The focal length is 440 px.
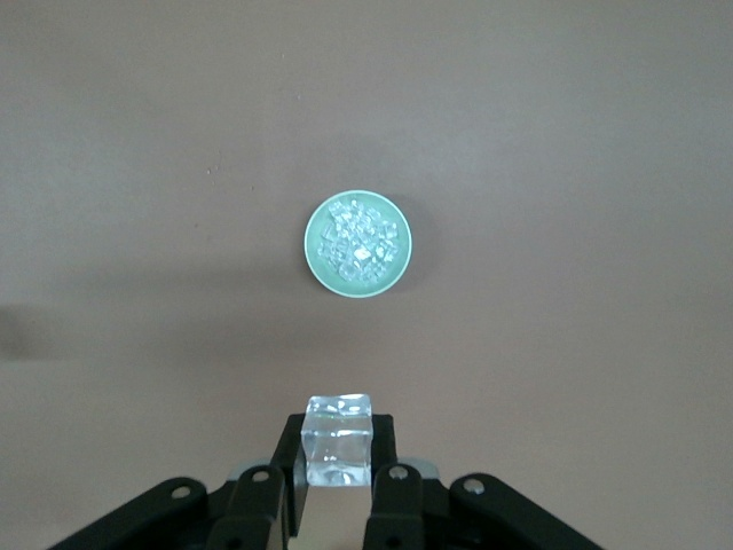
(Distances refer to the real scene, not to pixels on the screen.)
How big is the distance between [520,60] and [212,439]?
2.229 ft

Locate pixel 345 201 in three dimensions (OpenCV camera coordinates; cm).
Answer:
(-3.0, -9.6, 56.5)

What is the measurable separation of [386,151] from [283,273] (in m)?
0.21

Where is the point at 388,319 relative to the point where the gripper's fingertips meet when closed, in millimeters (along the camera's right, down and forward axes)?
(39, 0, 460)

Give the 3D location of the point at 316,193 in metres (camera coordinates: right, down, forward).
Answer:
(-0.070, -0.112, 0.594)

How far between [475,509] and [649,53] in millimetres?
663

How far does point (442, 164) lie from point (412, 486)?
524 mm

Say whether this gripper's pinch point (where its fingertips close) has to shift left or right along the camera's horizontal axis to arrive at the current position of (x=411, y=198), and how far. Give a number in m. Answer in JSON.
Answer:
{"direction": "right", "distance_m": 0.068}

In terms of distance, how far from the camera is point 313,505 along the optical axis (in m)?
0.68

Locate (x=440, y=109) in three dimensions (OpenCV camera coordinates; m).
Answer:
(0.093, -0.218, 0.575)

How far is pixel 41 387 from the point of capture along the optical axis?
0.64 meters

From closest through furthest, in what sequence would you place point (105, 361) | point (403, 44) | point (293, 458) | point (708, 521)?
point (293, 458) → point (403, 44) → point (105, 361) → point (708, 521)

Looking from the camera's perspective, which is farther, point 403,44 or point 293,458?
point 403,44

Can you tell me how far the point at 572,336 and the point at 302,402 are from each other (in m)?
0.40

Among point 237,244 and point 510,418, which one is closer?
point 237,244

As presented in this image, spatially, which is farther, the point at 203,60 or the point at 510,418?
the point at 510,418

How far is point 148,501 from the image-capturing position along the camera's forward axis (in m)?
0.10

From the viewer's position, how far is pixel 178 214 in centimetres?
60.0

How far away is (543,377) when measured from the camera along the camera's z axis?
639 mm

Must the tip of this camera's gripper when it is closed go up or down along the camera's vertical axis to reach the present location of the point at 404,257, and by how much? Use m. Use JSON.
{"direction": "up", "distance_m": 0.085}

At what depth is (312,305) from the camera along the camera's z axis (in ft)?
2.04

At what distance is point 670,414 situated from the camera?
0.65m

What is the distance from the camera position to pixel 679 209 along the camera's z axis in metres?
0.60

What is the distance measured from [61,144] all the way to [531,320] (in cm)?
68.3

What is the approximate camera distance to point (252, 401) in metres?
0.65

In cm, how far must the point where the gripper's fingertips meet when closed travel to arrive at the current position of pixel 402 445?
53.3

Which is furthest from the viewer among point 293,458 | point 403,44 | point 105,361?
point 105,361
